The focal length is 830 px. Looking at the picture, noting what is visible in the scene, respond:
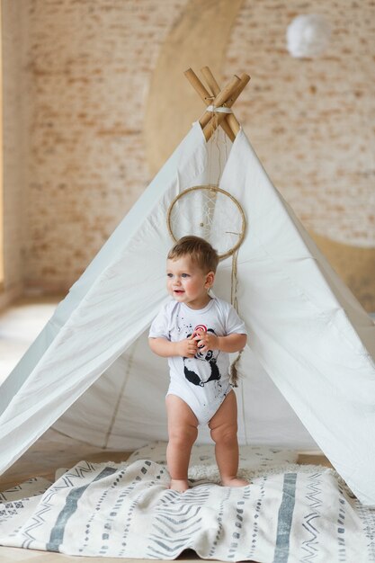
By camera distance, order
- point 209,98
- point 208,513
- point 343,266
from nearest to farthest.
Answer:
point 208,513
point 209,98
point 343,266

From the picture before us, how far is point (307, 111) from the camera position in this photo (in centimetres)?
750

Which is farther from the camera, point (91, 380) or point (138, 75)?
point (138, 75)

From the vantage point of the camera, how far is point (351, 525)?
2195 millimetres

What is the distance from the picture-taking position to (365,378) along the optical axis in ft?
7.75

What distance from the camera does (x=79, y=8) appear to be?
7520 mm

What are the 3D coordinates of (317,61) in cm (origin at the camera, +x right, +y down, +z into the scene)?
(117, -197, 745)

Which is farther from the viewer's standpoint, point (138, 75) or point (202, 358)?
point (138, 75)

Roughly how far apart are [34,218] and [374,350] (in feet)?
17.2

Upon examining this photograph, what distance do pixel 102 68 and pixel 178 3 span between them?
0.90 m

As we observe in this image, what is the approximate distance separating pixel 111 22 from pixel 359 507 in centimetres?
607

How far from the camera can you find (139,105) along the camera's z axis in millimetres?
7566

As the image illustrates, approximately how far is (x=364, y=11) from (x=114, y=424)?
545cm

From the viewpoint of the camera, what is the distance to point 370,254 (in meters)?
7.50

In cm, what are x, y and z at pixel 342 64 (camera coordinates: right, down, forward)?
(138, -194, 744)

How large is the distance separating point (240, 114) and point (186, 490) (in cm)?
552

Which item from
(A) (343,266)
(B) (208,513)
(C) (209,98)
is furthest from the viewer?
(A) (343,266)

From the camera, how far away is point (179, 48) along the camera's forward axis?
746 centimetres

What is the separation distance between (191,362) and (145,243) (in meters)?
0.38

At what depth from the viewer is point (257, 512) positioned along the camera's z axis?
223 cm

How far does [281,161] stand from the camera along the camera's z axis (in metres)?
7.55

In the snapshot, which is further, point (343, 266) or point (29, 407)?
point (343, 266)

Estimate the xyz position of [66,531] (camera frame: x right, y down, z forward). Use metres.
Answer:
(-0.32, 0.65, 2.16)
